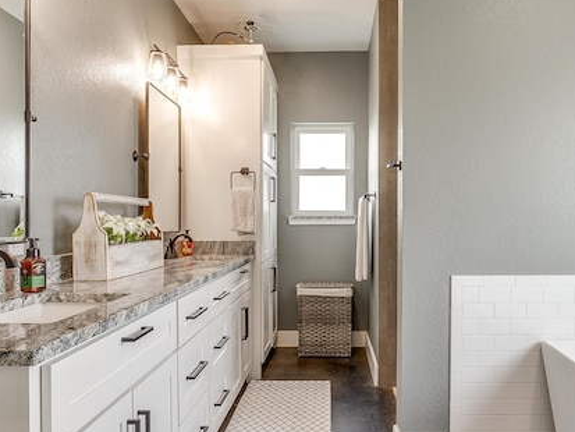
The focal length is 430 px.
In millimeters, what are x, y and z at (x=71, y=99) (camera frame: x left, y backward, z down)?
(925, -1988, -503)

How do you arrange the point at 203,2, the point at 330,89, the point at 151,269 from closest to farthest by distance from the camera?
1. the point at 151,269
2. the point at 203,2
3. the point at 330,89

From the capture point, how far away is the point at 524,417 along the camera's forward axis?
1.86 metres

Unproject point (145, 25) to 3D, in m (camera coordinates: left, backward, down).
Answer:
(0.83, -2.70, -1.13)

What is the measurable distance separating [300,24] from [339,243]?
1849 millimetres

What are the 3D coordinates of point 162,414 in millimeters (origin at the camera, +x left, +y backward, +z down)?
(410, -1480, 659)

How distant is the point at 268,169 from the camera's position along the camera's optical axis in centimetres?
335

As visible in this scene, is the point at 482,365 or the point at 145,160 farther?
the point at 145,160

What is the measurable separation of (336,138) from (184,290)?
2645 mm

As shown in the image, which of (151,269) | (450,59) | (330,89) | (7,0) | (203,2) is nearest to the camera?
(7,0)

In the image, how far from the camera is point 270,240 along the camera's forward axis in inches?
138

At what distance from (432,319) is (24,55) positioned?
1.94 m

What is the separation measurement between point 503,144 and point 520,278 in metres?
0.61

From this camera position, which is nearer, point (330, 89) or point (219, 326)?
point (219, 326)

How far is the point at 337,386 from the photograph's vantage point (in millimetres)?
2919

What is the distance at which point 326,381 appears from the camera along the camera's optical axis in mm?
3023

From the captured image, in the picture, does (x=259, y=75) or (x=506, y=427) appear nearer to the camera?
(x=506, y=427)

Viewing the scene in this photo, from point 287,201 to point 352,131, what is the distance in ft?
2.84

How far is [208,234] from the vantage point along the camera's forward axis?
10.4 ft

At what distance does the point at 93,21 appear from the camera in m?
2.16

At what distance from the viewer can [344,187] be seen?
397cm

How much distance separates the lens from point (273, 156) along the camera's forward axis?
3.61 meters

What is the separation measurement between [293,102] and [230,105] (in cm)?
95
